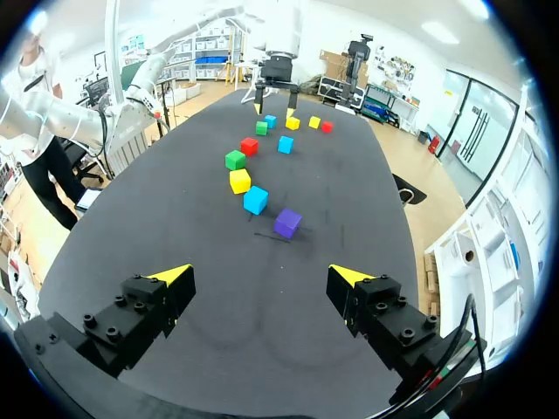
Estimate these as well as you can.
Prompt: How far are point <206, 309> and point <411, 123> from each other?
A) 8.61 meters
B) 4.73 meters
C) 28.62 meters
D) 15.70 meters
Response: B

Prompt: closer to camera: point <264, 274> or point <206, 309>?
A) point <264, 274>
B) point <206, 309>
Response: B

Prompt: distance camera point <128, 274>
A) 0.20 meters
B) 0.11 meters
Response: A

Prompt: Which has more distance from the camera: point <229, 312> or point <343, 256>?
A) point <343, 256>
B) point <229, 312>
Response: A

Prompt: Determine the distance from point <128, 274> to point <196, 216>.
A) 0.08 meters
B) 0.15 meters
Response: B

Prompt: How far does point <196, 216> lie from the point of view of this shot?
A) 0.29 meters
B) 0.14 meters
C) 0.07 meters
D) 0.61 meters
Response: A

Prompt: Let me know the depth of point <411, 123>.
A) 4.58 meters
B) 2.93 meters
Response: B

